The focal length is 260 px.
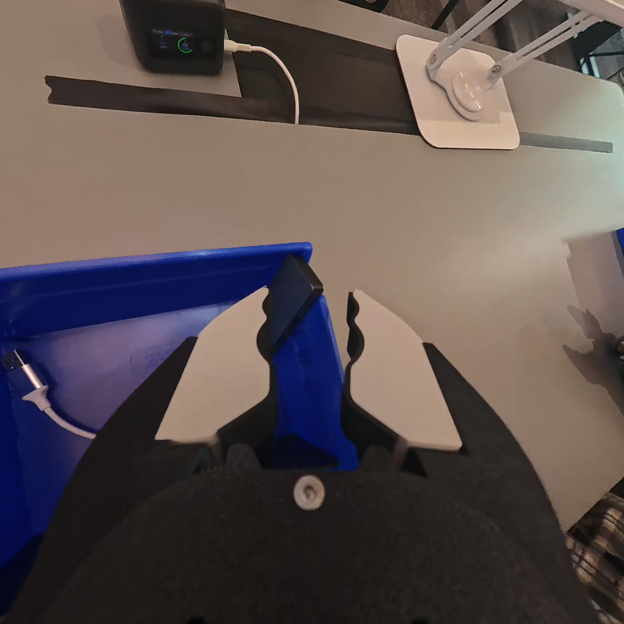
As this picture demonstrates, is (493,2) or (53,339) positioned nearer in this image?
(53,339)

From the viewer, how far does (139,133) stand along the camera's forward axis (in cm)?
23.1

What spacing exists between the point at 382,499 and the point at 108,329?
229 millimetres

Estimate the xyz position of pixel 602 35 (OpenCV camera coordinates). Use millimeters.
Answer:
(2360, -2246, 2127)

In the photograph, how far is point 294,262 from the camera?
15.6 centimetres

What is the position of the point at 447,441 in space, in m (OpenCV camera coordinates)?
(0.032, 0.031, 0.063)

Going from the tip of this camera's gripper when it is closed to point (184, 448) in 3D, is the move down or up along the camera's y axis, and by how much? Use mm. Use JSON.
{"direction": "down", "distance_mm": 41}

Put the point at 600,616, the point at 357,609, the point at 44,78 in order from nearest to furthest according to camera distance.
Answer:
1. the point at 357,609
2. the point at 44,78
3. the point at 600,616

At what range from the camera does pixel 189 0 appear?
201 mm

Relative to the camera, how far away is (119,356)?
0.662 ft

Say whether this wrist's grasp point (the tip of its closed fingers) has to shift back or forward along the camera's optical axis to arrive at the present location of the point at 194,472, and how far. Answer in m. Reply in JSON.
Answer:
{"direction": "back", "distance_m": 0.088}

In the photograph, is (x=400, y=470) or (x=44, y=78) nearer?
(x=400, y=470)

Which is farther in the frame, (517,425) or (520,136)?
(520,136)

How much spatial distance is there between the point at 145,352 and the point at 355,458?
0.176m

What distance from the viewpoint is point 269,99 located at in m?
0.282

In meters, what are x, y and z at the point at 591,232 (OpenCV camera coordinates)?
(0.527, -0.149, 0.494)

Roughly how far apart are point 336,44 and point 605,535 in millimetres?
786

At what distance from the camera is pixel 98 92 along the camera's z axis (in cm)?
22.3

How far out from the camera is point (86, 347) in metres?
0.195

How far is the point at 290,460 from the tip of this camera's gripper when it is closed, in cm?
12.2

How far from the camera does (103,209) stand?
0.700ft

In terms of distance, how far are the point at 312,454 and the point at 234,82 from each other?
1.173 feet

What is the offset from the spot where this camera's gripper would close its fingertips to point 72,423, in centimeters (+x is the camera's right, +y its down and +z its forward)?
(-17.0, 8.9, 4.3)

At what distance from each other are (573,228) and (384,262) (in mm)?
428

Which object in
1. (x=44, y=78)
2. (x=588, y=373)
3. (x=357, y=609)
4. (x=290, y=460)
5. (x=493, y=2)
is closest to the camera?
(x=357, y=609)

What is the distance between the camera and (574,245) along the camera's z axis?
46.7 cm

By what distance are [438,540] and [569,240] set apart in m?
0.625
